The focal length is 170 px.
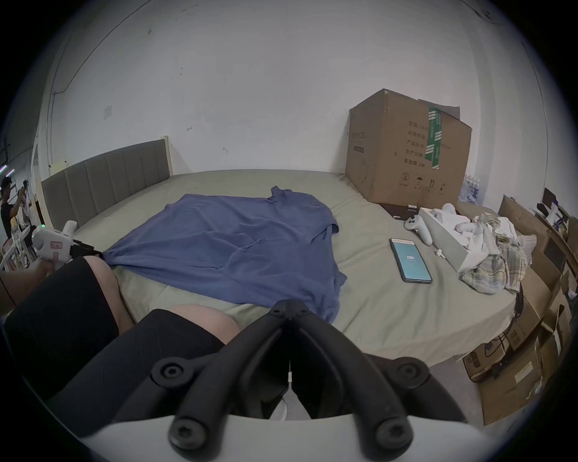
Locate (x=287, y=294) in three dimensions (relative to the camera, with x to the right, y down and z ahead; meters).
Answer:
(-0.002, 0.096, 0.250)

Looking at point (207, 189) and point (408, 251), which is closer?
point (408, 251)

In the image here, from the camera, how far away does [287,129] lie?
3.600ft

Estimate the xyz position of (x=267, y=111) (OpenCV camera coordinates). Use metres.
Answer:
(-0.155, -0.866, 1.037)

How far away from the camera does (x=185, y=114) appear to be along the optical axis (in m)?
1.04

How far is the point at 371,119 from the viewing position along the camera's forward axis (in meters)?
0.62

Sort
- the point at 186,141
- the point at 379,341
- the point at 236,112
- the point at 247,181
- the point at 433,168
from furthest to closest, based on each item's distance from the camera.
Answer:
the point at 186,141
the point at 236,112
the point at 247,181
the point at 433,168
the point at 379,341

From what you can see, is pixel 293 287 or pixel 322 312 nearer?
pixel 322 312

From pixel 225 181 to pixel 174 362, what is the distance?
98.5 cm

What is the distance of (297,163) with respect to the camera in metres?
1.22

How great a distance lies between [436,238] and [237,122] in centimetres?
138.0

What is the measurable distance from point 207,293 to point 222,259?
0.08 m

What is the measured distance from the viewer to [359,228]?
477 millimetres

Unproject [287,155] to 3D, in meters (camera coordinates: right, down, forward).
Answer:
(-0.012, -0.564, 1.194)

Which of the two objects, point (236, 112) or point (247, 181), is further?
point (236, 112)

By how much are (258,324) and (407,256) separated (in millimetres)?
417

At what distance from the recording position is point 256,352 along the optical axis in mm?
60

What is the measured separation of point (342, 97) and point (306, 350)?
1.38 m

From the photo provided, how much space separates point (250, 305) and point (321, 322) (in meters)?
0.20

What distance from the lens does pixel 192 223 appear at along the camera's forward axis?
1.517ft

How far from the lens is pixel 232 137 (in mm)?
1145

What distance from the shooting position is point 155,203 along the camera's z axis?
65.2 centimetres

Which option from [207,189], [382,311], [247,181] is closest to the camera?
[382,311]
